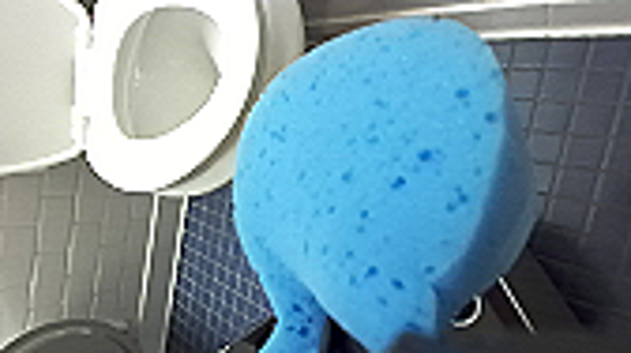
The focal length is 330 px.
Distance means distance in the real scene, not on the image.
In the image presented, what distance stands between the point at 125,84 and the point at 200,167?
1.032 ft

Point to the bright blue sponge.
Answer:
[377,178]

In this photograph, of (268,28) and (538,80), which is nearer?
(268,28)

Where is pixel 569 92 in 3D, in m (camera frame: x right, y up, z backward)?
(0.427, 0.142, -0.529)

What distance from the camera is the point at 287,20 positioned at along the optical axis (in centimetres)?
37.0

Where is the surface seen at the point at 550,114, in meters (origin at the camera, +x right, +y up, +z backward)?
(0.407, 0.108, -0.544)

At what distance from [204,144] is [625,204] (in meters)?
0.61

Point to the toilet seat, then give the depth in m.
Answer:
(230, 103), 0.371 m

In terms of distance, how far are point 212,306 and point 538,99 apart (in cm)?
103.9

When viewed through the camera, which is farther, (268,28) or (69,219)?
(69,219)

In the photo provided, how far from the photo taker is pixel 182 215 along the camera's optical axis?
119.7 centimetres

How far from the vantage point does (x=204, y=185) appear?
479mm

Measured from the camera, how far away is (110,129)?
1.896 ft

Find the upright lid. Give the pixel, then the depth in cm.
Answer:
(31, 84), 58.0 cm

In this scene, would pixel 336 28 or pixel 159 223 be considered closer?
pixel 336 28

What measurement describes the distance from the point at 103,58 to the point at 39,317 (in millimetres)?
758

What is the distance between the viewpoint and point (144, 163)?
49.2cm

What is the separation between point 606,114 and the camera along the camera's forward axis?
0.50 meters

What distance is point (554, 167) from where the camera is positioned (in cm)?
54.0

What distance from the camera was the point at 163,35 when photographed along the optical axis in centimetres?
61.0
